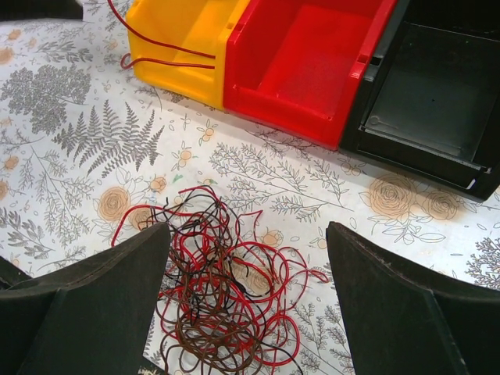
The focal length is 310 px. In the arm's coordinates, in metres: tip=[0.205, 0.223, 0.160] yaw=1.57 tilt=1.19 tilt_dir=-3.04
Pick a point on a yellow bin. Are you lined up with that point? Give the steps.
Yellow bin: at (195, 25)
Going straight down, the gripper lands at: (287, 258)
Error right in the picture ≈ -0.103 m
Error up in the picture ≈ 0.285 m
Picture right, in the arm's axes = (cos(yaw), sin(yaw)) = (cos(1.57), sin(1.57)) = (0.001, 1.000)
Picture up, in the arm's axes = (-sin(yaw), cos(yaw)) = (-1.000, 0.001)
Move = error right · picture right + error up · picture up = -0.103 · (0.001, 1.000) + 0.285 · (-1.000, 0.001) = (-0.285, -0.103) m
New position = tip + move = (0.205, 0.223) + (-0.285, -0.103) = (-0.080, 0.120) m
Distance to move = √((-0.285)² + (-0.103)²) = 0.303 m
Lined up (within 0.02 m)? 0.303 ≥ 0.02, so no
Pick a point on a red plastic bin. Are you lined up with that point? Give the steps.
Red plastic bin: at (299, 54)
Going straight down, the gripper lands at: (287, 258)
Error right in the picture ≈ 0.022 m
Error up in the picture ≈ 0.220 m
Picture right, in the arm's axes = (cos(yaw), sin(yaw)) = (cos(1.57), sin(1.57)) = (0.001, 1.000)
Picture up, in the arm's axes = (-sin(yaw), cos(yaw)) = (-1.000, 0.001)
Move = error right · picture right + error up · picture up = 0.022 · (0.001, 1.000) + 0.220 · (-1.000, 0.001) = (-0.220, 0.022) m
New position = tip + move = (0.205, 0.223) + (-0.220, 0.022) = (-0.015, 0.245) m
Distance to move = √((-0.220)² + 0.022²) = 0.221 m
Lined up (within 0.02 m)? 0.221 ≥ 0.02, so no
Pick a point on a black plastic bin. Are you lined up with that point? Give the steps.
Black plastic bin: at (424, 117)
Going straight down, the gripper lands at: (287, 258)
Error right in the picture ≈ 0.135 m
Error up in the picture ≈ 0.127 m
Picture right, in the arm's axes = (cos(yaw), sin(yaw)) = (cos(1.57), sin(1.57)) = (0.001, 1.000)
Picture up, in the arm's axes = (-sin(yaw), cos(yaw)) = (-1.000, 0.001)
Move = error right · picture right + error up · picture up = 0.135 · (0.001, 1.000) + 0.127 · (-1.000, 0.001) = (-0.127, 0.135) m
New position = tip + move = (0.205, 0.223) + (-0.127, 0.135) = (0.078, 0.358) m
Distance to move = √((-0.127)² + 0.135²) = 0.185 m
Lined up (within 0.02 m)? 0.185 ≥ 0.02, so no
